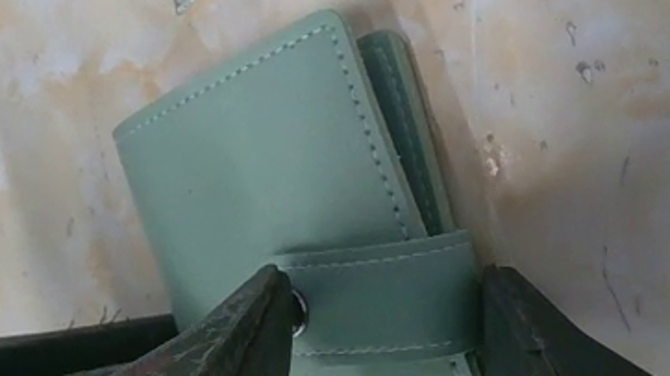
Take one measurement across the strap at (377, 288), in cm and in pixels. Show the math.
True size ≈ 2.2 cm
Edge pixels: (372, 246), (387, 360)
Apparent size = √((387 - 372)² + (360 - 246)²) = 115 px
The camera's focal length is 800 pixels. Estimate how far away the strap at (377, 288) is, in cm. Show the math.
Depth = focal length · true size / apparent size = 800 · 2.2 / 115 = 15.3 cm
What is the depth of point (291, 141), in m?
0.16
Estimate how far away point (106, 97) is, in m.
0.21
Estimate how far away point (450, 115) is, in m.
0.15
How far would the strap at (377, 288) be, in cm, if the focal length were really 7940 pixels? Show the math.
Depth = focal length · true size / apparent size = 7940 · 2.2 / 115 = 151.9 cm
